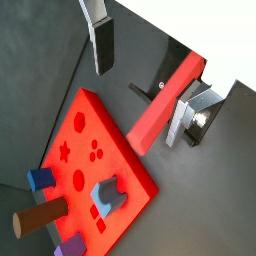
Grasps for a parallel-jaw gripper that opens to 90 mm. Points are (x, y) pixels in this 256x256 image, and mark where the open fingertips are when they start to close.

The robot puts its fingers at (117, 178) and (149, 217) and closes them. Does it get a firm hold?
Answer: No

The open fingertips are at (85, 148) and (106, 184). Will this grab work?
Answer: No

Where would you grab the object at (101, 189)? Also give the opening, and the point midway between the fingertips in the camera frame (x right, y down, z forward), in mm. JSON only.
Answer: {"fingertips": [[99, 175], [124, 215]], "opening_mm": 69, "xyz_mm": [-24, 86, 273]}

